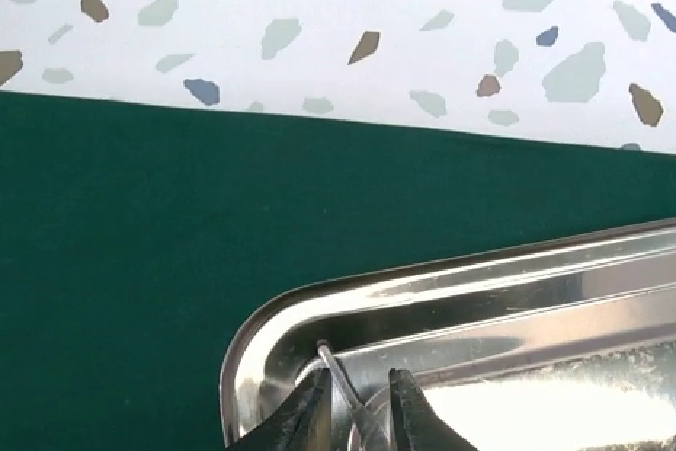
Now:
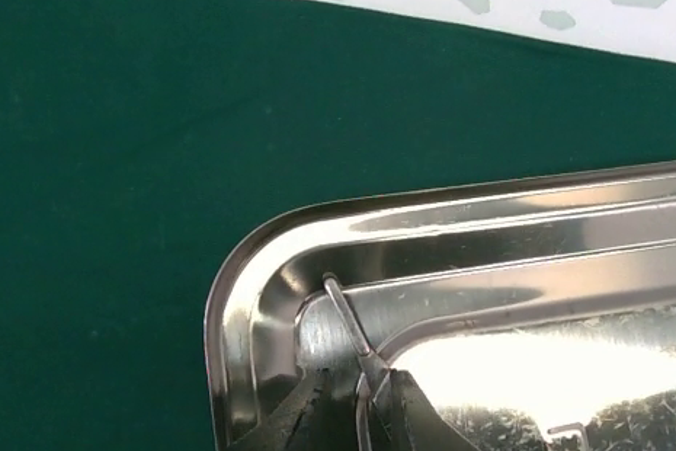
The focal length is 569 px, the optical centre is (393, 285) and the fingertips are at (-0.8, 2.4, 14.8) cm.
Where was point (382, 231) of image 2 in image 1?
[365, 302]
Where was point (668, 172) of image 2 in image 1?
[606, 238]
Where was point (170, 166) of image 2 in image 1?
[186, 259]
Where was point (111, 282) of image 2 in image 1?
[139, 358]
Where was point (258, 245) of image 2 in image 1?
[262, 320]
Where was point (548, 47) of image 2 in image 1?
[496, 141]
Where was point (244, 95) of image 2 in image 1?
[245, 197]
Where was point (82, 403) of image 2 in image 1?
out of view
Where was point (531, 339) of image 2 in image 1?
[496, 387]
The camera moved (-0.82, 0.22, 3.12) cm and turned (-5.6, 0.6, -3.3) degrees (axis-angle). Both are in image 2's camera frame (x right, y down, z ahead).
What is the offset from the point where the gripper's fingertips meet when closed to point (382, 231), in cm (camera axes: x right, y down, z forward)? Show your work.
Match in image 1: (365, 302)
Lens distortion: small
Corrected for the turn = (365, 302) rotated by (5.6, -0.6, 3.3) degrees = (360, 245)
Disparity in x = 360 − 382 = -22 px
Pixels from centre = 360 − 393 = -33 px
Depth = (focal length × move right − pixels from centre × move ahead) ÷ disparity = (569 × (-0.82) − (-33) × 3.12) ÷ (-22) = (-466.58 − (-102.96)) ÷ (-22) = -363.62 ÷ (-22) = 16.5 cm
Right of the camera = (x − centre x) × depth ÷ focal length = (382 − 393) × 16.5 ÷ 569 = -0.3 cm
Down from the camera = (y − centre y) × depth ÷ focal length = (231 − 285) × 16.5 ÷ 569 = -1.6 cm
Offset = (right, down, depth) − fingertips = (-0.3, -1.6, 16.5) − (-0.8, 2.4, 14.8) = (0.5, -4.0, 1.7) cm
Would closing now pinch that exact spot? no
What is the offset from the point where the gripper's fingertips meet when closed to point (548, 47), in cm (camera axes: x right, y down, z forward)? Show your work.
Match in image 1: (496, 141)
Lens distortion: small
Corrected for the turn = (496, 141) rotated by (5.6, -0.6, 3.3) degrees = (503, 87)
Disparity in x = 503 − 548 = -45 px
Pixels from centre = 503 − 393 = 110 px
Depth = (focal length × move right − pixels from centre × move ahead) ÷ disparity = (569 × (-0.82) − 110 × 3.12) ÷ (-45) = (-466.58 − 343.2) ÷ (-45) = -809.78 ÷ (-45) = 18.0 cm
Right of the camera = (x − centre x) × depth ÷ focal length = (548 − 393) × 18.0 ÷ 569 = 4.9 cm
Down from the camera = (y − centre y) × depth ÷ focal length = (47 − 285) × 18.0 ÷ 569 = -7.5 cm
Offset = (right, down, depth) − fingertips = (4.9, -7.5, 18.0) − (-0.8, 2.4, 14.8) = (5.7, -9.9, 3.2) cm
Would closing now pinch that exact spot? no
